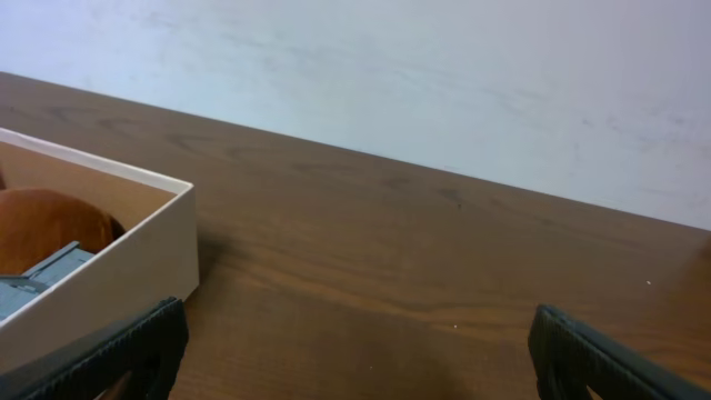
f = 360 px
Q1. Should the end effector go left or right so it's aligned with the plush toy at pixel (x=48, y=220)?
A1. Left

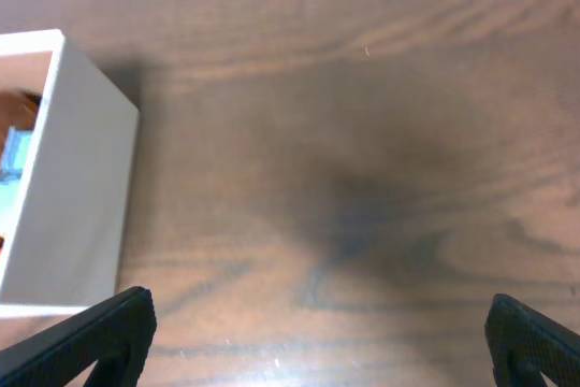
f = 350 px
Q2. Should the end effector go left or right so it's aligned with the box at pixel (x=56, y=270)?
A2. Left

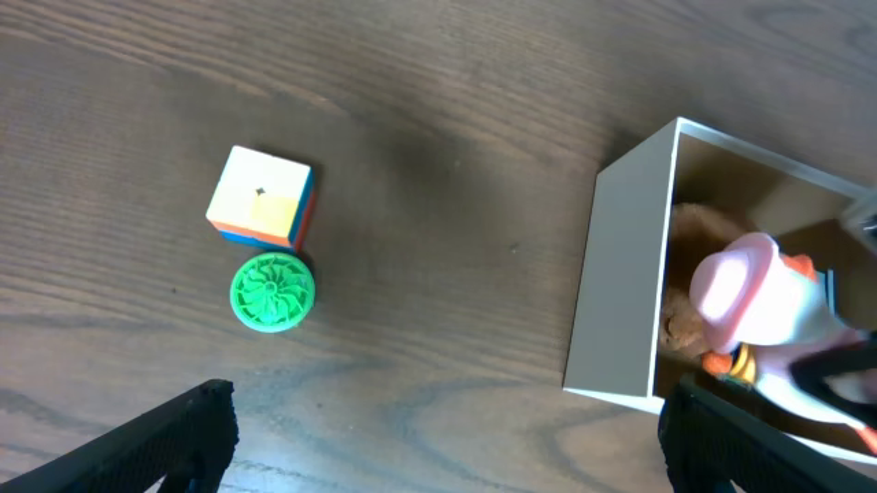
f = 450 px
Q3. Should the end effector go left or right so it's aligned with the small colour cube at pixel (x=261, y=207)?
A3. Left

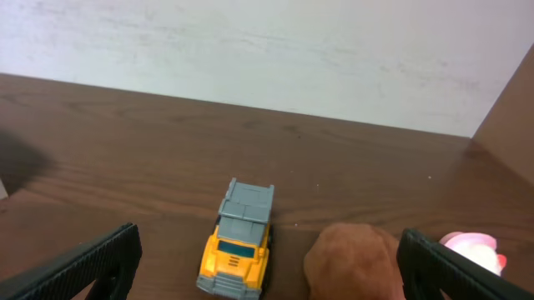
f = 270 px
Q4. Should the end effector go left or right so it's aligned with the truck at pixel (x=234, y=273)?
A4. Left

